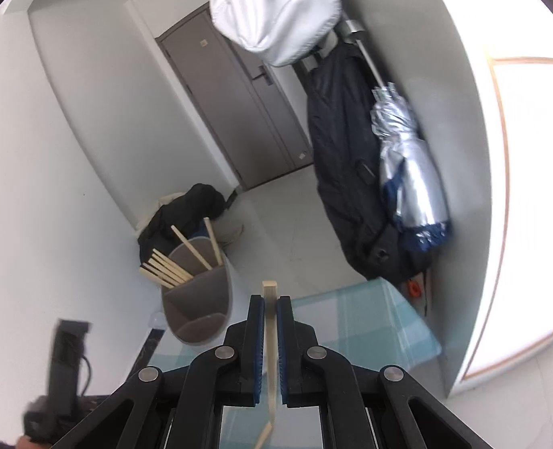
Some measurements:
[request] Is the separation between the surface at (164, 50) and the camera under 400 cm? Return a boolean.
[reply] True
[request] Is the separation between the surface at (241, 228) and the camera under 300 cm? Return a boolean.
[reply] True
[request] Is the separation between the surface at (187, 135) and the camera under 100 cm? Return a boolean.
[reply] False
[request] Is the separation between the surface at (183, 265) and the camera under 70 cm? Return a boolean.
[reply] True
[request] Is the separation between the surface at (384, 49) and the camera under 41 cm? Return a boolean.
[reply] True
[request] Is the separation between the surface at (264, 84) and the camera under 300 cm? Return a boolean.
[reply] True
